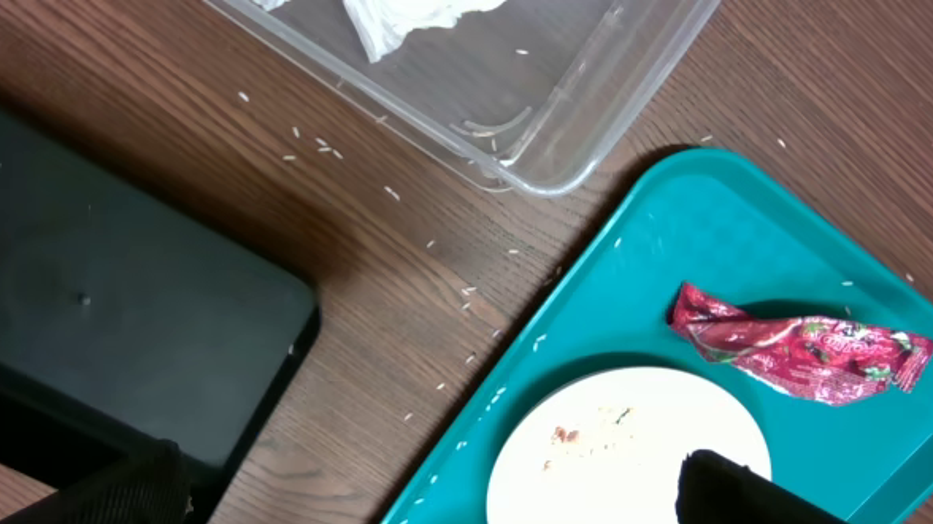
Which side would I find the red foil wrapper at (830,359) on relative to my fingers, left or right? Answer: right
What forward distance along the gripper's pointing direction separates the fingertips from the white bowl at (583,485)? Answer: approximately 18.2 centimeters
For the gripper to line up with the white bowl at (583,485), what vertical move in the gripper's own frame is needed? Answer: down 20.0 centimeters
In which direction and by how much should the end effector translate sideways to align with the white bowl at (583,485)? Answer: right 10.0 centimeters
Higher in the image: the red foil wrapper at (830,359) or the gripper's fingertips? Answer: the red foil wrapper at (830,359)
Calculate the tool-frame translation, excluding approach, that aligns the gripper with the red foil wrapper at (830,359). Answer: right 23.5 centimeters, down 10.0 centimeters
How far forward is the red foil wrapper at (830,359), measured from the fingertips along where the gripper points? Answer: approximately 18.3 centimeters
